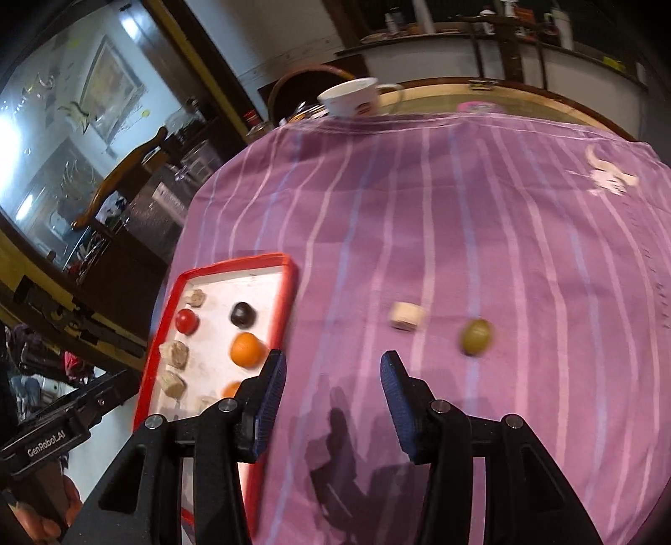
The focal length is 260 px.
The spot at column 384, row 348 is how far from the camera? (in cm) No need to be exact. 20 cm, roughly.
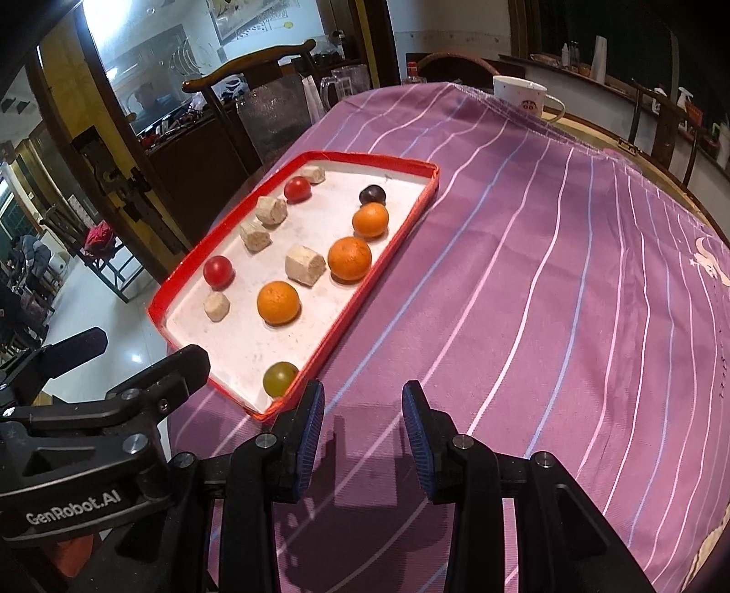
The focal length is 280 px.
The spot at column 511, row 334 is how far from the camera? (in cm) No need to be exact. 18 cm, roughly.
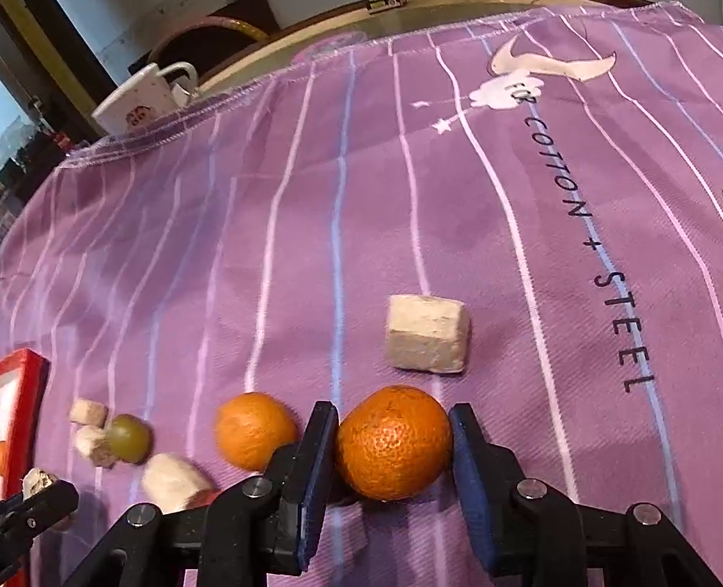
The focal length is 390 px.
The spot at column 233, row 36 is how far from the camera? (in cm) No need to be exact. 129 cm, roughly.
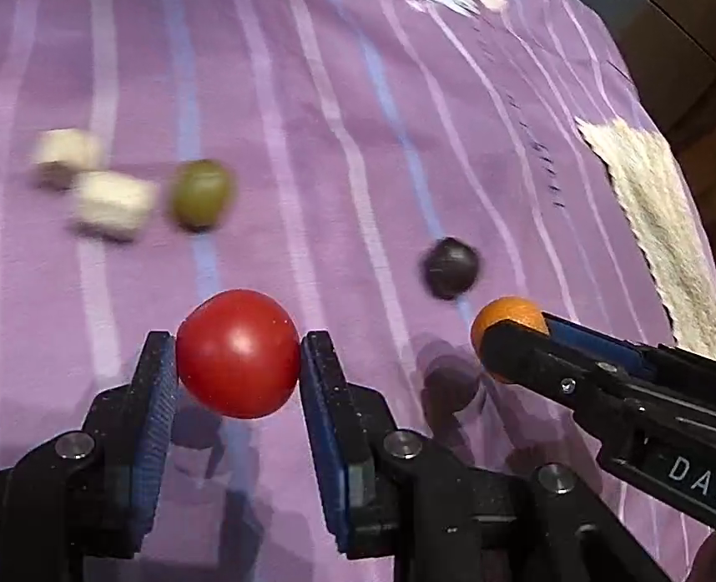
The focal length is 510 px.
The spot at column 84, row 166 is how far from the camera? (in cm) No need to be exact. 17 cm, roughly.
